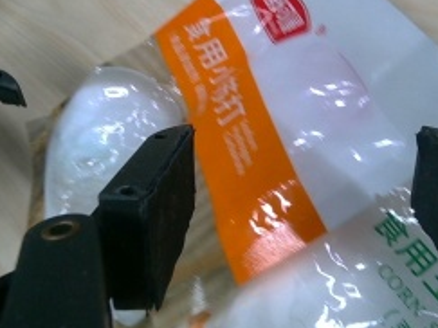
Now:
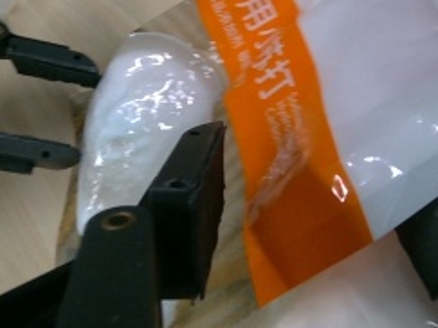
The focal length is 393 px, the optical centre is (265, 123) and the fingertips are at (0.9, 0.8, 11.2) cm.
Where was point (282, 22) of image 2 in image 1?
[232, 63]
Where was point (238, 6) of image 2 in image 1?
[195, 47]
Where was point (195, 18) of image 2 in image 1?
[157, 57]
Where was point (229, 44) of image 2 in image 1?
[188, 78]
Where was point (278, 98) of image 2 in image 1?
[233, 124]
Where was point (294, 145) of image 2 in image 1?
[250, 160]
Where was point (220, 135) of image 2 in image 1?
[187, 140]
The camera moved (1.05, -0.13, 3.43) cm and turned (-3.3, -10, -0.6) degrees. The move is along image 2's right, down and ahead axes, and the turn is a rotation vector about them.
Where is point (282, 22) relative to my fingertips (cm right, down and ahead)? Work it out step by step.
Same point in image 1: (232, 63)
Lens distortion: small
Without the rotation = (232, 63) rotated by (3.3, 10, 0.6) degrees = (302, 40)
Parallax in x = 302 - 282 = 20 px
Pixels from centre = 302 - 265 = 37 px
Depth = (focal length * move right - pixels from centre * move ahead) / parallax = (393 * 1.05 - 37 * 3.43) / 20 = (412.65 - 126.91) / 20 = 285.74 / 20 = 14.3 cm
Right of the camera = (x - centre x) * depth / focal length = (282 - 265) * 14.3 / 393 = 0.6 cm
Down from the camera = (y - centre y) * depth / focal length = (22 - 123) * 14.3 / 393 = -3.7 cm
Offset = (right, down, depth) - fingertips = (0.6, -3.7, 14.3) - (0.9, 0.8, 11.2) = (-0.3, -4.5, 3.1) cm
Would the fingertips close on that exact spot? no
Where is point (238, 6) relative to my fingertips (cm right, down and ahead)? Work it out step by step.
Same point in image 1: (195, 47)
Lens distortion: small
Without the rotation = (195, 47) rotated by (3.3, 10, 0.6) degrees = (265, 24)
Parallax in x = 265 - 238 = 27 px
Pixels from centre = 265 - 265 = 0 px
Depth = (focal length * move right - pixels from centre * move ahead) / parallax = (393 * 1.05 - 0 * 3.43) / 27 = (412.65 - 0) / 27 = 412.65 / 27 = 15.3 cm
Right of the camera = (x - centre x) * depth / focal length = (238 - 265) * 15.3 / 393 = -1.1 cm
Down from the camera = (y - centre y) * depth / focal length = (6 - 123) * 15.3 / 393 = -4.6 cm
Offset = (right, down, depth) - fingertips = (-1.1, -4.6, 15.3) - (0.9, 0.8, 11.2) = (-2.0, -5.4, 4.1) cm
Would the fingertips close on that exact spot? no
